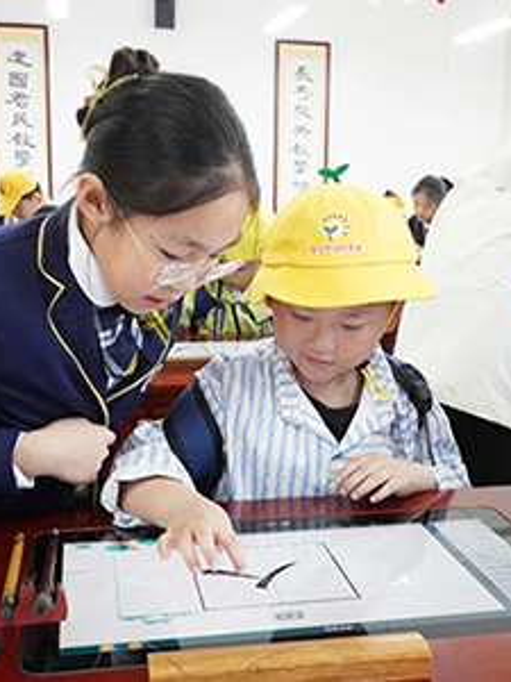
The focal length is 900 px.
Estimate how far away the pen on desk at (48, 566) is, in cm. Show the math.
Endpoints: (54, 529), (43, 614)
Physical size ≈ 7.8 cm
Size in the image = √((54 - 43)² + (614 - 529)²) = 86 px
Depth = focal length × physical size / size in the image = 900 × 7.8 / 86 = 81.6 cm
